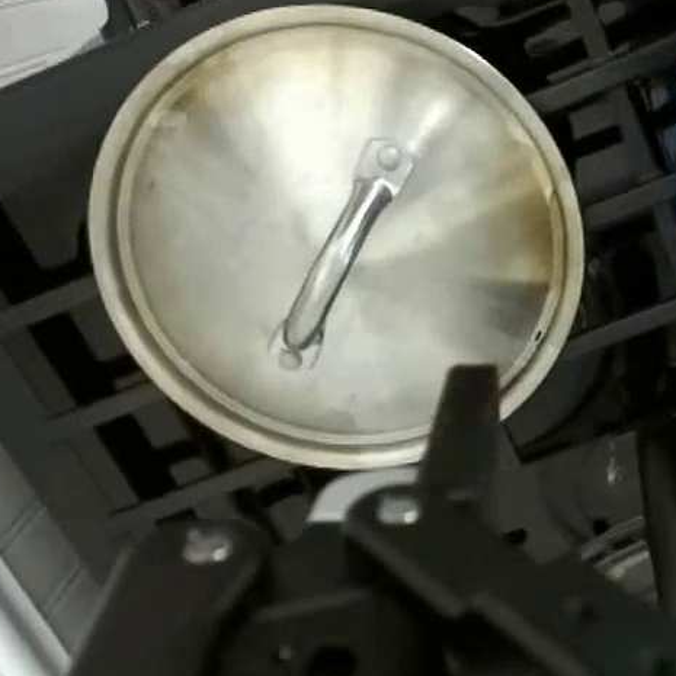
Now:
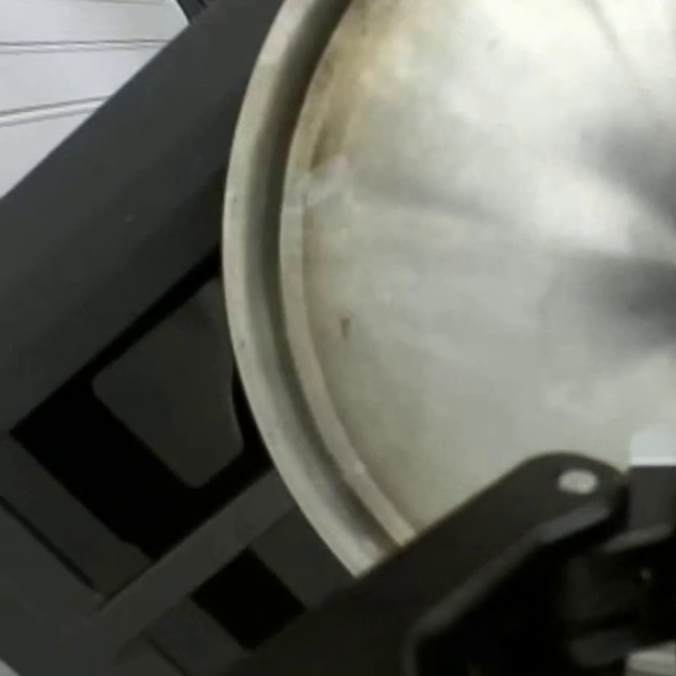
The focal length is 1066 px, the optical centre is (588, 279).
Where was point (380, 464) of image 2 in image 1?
[142, 289]
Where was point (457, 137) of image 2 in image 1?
[214, 152]
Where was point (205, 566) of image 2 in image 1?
[40, 314]
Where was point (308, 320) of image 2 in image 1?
[124, 212]
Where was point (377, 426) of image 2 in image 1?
[145, 271]
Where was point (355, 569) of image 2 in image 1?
[117, 335]
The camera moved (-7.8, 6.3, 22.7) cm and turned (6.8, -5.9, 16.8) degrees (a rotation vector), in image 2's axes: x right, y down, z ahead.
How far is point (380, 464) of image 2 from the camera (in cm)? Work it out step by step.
Match in image 1: (142, 289)
Lens distortion: small
Corrected for the turn = (142, 289) rotated by (-6.8, 5.9, -16.8) degrees = (299, 523)
Shift in x = 299 - 380 = -81 px
Pixels from centre = 299 - 588 = -289 px
Depth = (focal length * move right - pixels from centre * move ahead) / shift = (1066 * (-7.8) - (-289) * 22.7) / (-81) = (-8314.8 - (-6560.3)) / (-81) = -1754.5 / (-81) = 21.7 cm
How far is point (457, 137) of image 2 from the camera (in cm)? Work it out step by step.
Match in image 1: (214, 152)
Lens distortion: small
Corrected for the turn = (214, 152) rotated by (-6.8, 5.9, -16.8) degrees = (331, 373)
Shift in y = 373 - 137 = 236 px
Pixels from centre = 373 - 279 = 94 px
Depth = (focal length * move down - pixels from centre * move ahead) / shift = (1066 * 6.3 - 94 * 22.7) / 236 = (6715.8 - 2133.8) / 236 = 4582 / 236 = 19.4 cm
